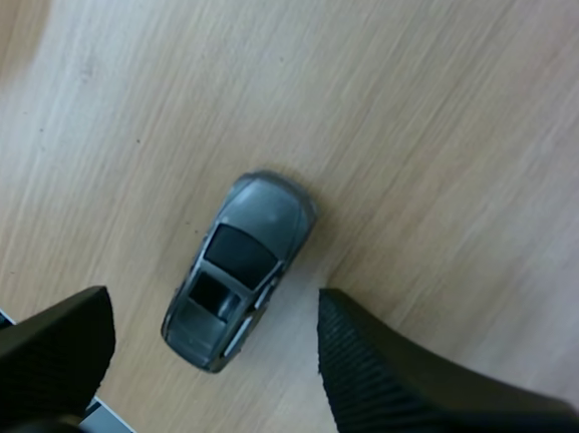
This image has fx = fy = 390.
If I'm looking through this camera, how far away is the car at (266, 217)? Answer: The car at (266, 217) sits about 3.7 in away.
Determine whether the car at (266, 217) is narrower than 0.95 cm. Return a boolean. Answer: false
